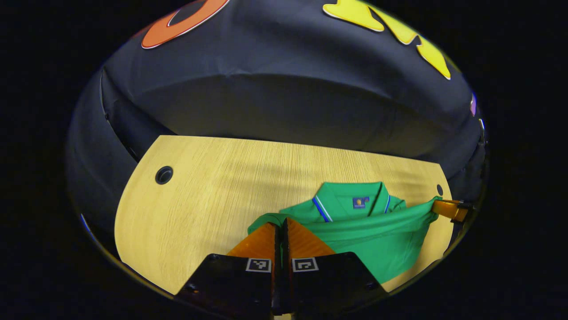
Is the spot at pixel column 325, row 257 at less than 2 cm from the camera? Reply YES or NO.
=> NO
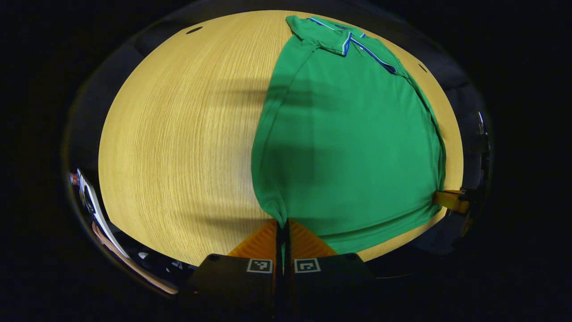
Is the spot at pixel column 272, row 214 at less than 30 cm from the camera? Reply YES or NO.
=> YES
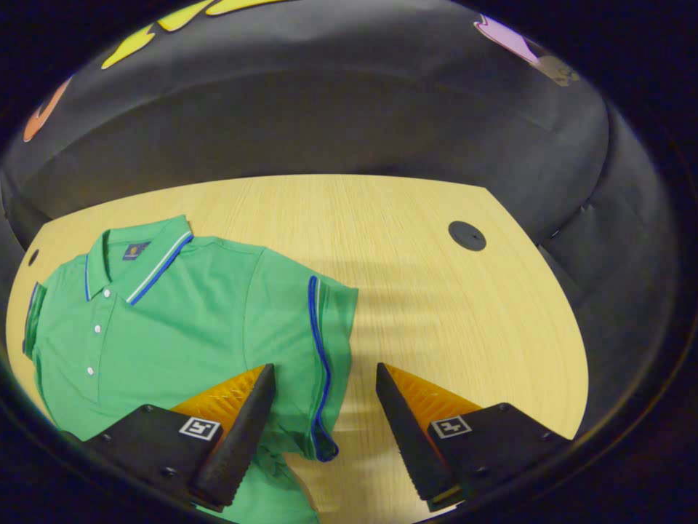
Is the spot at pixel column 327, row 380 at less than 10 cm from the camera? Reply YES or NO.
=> NO
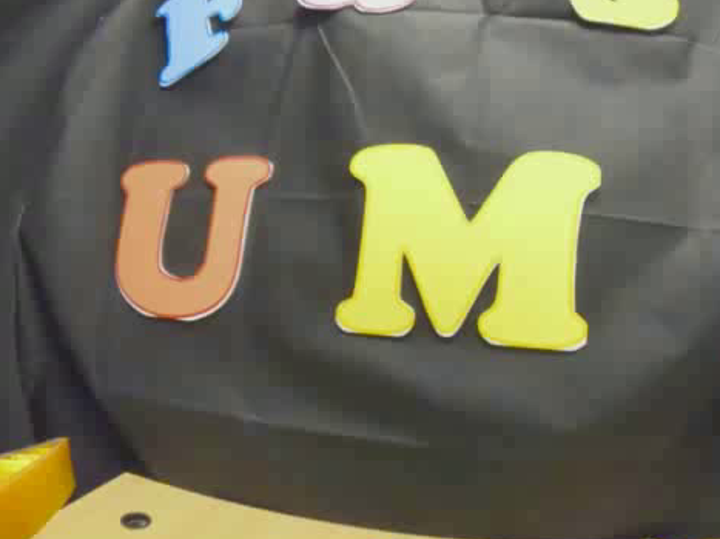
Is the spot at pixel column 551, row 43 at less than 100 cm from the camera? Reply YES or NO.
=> YES
